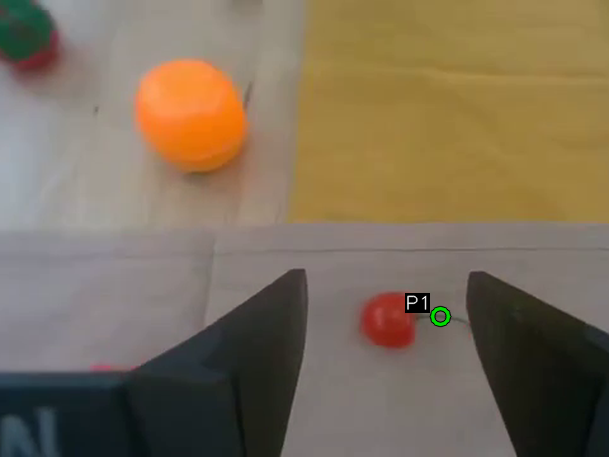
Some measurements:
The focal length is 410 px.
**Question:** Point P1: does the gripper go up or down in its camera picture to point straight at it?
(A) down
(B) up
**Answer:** (A)

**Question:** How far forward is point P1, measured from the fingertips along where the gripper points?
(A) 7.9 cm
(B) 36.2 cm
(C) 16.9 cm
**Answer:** (A)

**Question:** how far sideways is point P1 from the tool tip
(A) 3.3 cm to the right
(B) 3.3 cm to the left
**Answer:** (A)

